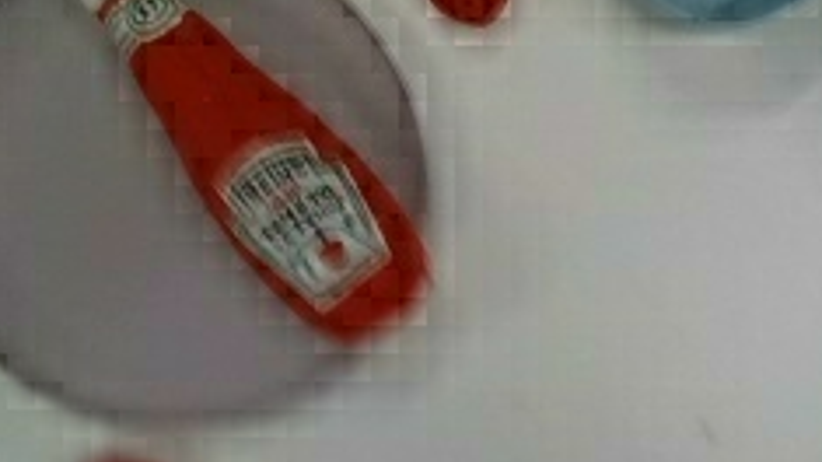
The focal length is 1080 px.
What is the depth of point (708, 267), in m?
0.55
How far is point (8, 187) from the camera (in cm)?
52.0
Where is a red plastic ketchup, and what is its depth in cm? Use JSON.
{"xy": [257, 176], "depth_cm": 49.5}
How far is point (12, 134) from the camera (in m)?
0.52
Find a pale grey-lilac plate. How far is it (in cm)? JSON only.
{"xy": [22, 309], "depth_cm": 52.9}
